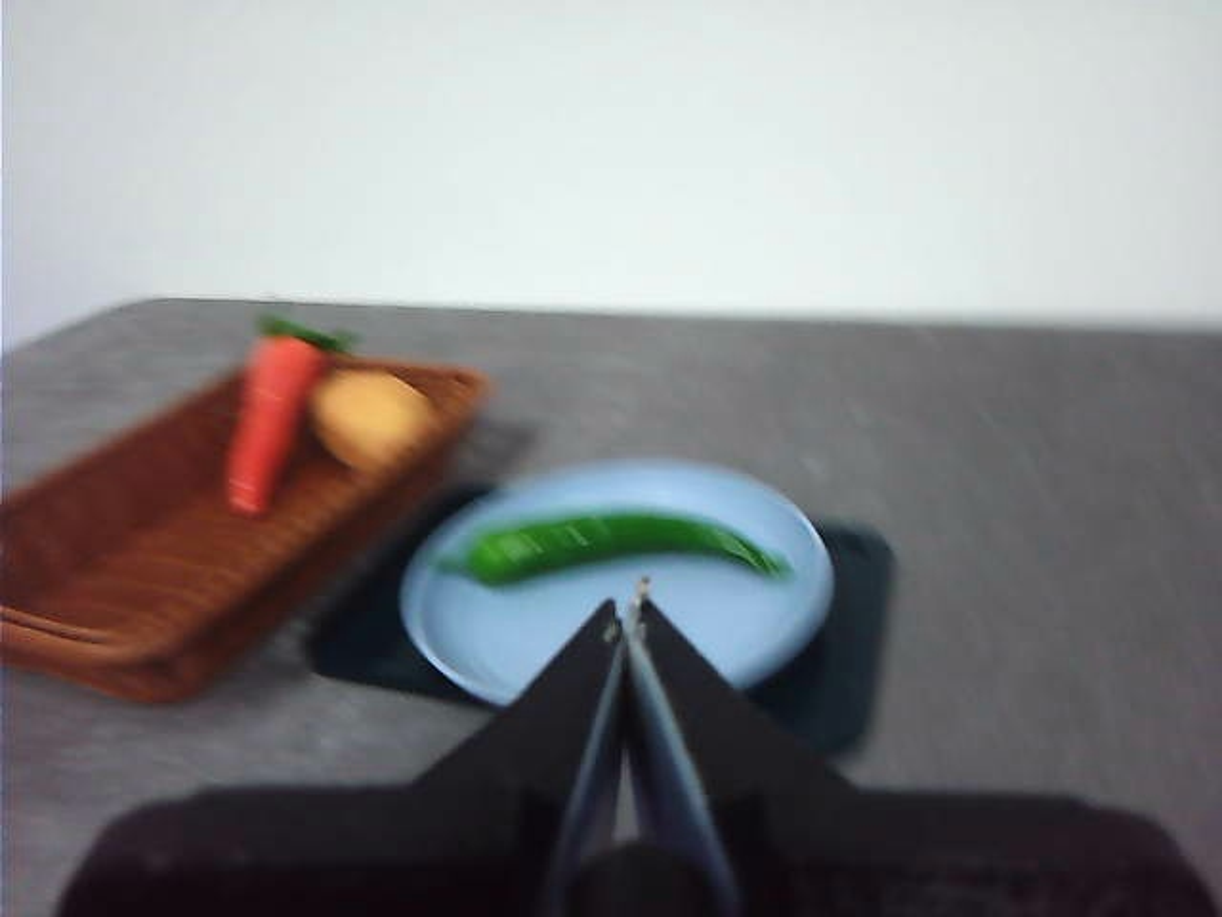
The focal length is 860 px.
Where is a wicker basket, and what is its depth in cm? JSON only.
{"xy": [138, 587], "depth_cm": 47.0}
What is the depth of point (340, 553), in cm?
46.6
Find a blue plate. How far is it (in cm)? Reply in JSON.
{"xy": [489, 635], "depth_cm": 41.2}
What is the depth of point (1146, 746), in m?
0.328
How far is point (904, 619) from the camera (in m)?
0.402
